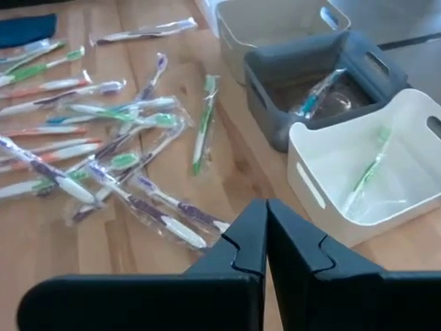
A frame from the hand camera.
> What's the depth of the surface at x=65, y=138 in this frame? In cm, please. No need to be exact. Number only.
43
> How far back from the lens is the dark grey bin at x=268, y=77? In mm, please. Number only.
451
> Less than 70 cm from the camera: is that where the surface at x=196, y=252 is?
Yes
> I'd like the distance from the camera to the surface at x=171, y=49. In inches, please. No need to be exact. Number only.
22
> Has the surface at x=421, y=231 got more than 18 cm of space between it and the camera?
Yes
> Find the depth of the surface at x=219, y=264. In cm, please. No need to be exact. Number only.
6
